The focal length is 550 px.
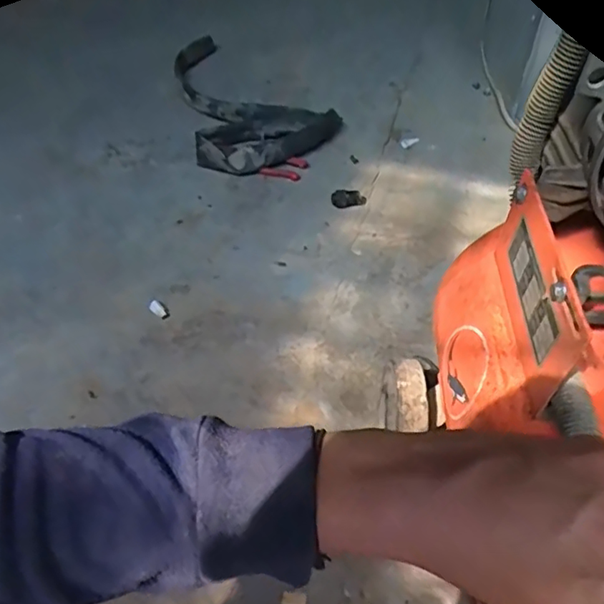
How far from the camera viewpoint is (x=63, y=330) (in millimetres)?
719

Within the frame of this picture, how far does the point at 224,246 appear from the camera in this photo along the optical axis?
2.690 feet

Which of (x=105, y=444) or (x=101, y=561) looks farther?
(x=105, y=444)

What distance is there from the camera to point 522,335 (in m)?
0.37

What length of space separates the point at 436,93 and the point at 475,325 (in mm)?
807

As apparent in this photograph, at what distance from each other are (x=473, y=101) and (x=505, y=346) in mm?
825

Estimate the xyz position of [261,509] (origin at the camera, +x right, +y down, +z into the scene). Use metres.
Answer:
(-0.015, 0.078, 0.208)

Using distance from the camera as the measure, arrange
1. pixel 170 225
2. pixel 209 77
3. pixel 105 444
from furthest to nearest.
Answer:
pixel 209 77 > pixel 170 225 > pixel 105 444

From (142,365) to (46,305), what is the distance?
25.6cm

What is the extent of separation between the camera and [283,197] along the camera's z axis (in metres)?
0.89

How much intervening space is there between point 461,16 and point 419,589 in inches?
52.56

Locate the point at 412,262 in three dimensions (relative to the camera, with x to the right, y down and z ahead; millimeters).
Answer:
(156, -55, 782)

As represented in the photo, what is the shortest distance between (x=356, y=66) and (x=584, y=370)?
1061mm

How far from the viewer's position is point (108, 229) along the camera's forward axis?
851 mm

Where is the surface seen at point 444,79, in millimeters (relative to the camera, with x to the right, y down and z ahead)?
(293, -458, 1144)

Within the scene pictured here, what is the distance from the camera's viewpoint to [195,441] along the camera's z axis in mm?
224

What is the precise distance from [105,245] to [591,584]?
2.509 feet

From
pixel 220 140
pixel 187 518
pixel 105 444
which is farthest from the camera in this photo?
pixel 220 140

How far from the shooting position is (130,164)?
99.0 cm

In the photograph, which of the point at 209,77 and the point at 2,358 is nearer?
the point at 2,358

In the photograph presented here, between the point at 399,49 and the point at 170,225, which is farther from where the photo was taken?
the point at 399,49

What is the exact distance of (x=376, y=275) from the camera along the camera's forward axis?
0.77m

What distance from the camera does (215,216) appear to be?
883mm
